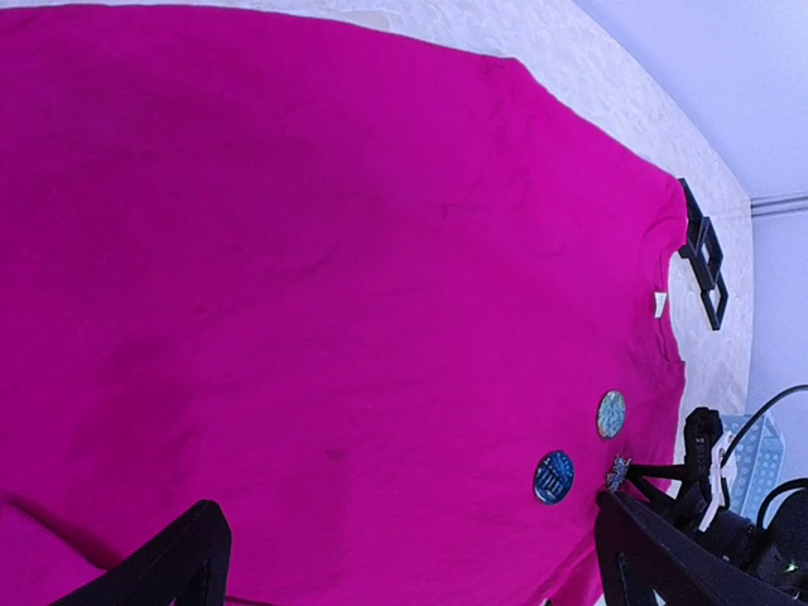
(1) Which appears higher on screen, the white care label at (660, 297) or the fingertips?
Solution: the white care label at (660, 297)
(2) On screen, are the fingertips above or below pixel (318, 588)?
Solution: above
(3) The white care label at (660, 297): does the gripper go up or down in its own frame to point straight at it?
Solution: down
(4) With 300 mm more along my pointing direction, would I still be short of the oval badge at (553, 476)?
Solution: no
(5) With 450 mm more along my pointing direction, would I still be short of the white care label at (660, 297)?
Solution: no
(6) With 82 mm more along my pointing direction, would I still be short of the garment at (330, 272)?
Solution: yes
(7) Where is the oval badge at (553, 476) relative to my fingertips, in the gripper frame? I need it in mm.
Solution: right 118 mm, down 171 mm and forward 165 mm
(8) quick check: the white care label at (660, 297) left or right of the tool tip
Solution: right
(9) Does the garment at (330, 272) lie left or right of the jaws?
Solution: left
